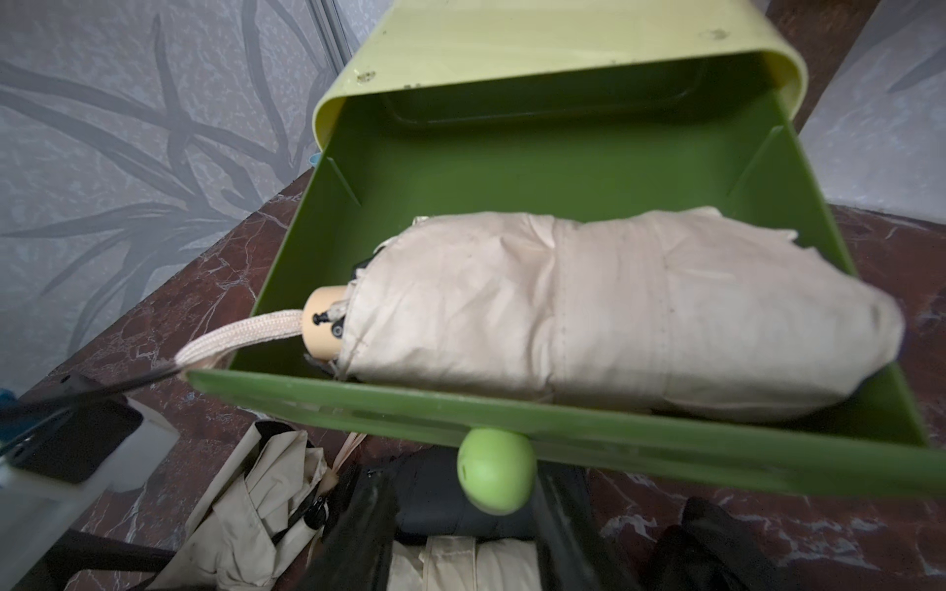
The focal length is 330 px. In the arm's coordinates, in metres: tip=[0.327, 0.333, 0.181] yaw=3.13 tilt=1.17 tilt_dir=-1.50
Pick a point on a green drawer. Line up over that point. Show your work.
Green drawer: at (614, 418)
Where the gripper would land: (464, 487)
Offset right in the picture ≈ 0.039 m
Offset up in the picture ≈ 0.005 m
Picture right, in the arm's axes = (cos(yaw), sin(yaw)) = (cos(3.13), sin(3.13)) = (-1.000, 0.012)
Picture up, in the arm's axes = (-sin(yaw), cos(yaw)) = (-0.012, -1.000)
Move = offset right × picture right + offset up × picture up = 0.039 × (-1.000, 0.012) + 0.005 × (-0.012, -1.000) = (-0.039, -0.005) m
Target = tip + move = (0.327, 0.333) + (-0.039, -0.005) = (0.288, 0.328) m
Length of the move = √((-0.039)² + (-0.005)²) = 0.039 m
Lined up before moving (within 0.02 m)? 0.039 ≥ 0.02, so no
